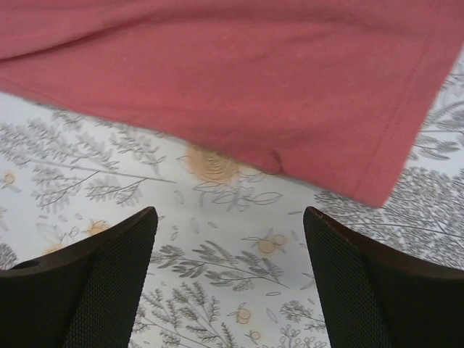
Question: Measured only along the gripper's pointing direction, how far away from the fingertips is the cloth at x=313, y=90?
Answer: 8.0 centimeters from the fingertips.

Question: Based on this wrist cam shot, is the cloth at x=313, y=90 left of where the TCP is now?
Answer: No

